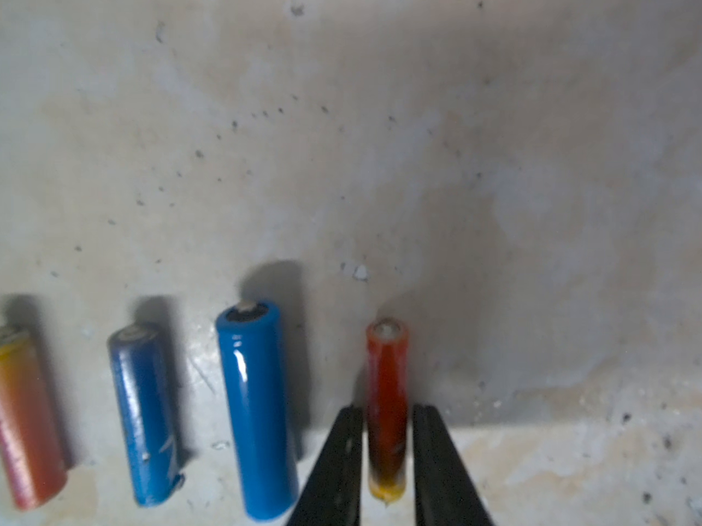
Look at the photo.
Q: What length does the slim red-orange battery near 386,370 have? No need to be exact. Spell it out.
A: Forty-four millimetres
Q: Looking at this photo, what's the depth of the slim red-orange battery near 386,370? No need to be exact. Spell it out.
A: Eighty-five millimetres
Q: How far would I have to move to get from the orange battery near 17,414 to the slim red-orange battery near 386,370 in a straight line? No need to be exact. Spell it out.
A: Eighty-six millimetres
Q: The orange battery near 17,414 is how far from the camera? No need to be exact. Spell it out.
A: Eighty-four millimetres
